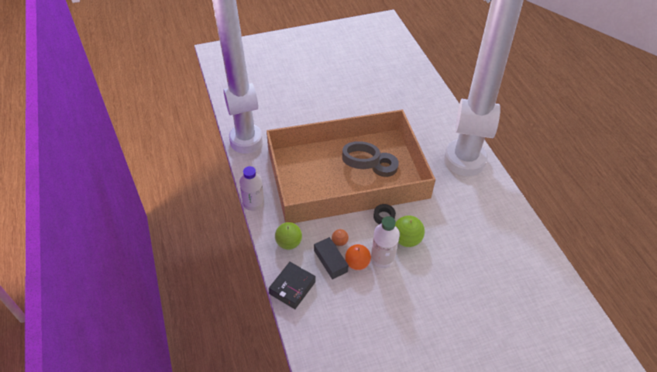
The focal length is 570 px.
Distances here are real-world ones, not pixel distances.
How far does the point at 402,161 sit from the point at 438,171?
0.324 feet

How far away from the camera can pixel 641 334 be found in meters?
2.123

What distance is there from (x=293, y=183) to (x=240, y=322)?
0.844m

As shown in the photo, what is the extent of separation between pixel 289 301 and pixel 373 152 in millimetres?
485

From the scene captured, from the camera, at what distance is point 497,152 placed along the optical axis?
269.9 cm

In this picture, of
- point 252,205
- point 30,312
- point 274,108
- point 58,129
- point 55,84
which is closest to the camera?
point 30,312

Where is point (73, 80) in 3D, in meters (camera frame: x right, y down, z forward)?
(-0.642, -0.267, 1.445)

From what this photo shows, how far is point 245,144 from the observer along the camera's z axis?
153.4 cm

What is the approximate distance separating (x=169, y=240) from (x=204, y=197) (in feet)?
0.834

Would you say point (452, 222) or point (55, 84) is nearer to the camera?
point (55, 84)

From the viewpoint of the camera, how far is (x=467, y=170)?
4.931 feet

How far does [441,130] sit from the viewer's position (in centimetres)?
163.2

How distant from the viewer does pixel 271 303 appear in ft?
4.184

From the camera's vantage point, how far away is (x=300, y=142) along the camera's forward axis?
1.574m

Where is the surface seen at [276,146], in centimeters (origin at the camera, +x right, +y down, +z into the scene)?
(-14.1, -10.9, 156.2)

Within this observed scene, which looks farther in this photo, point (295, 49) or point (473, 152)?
point (295, 49)

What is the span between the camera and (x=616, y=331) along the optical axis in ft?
4.095
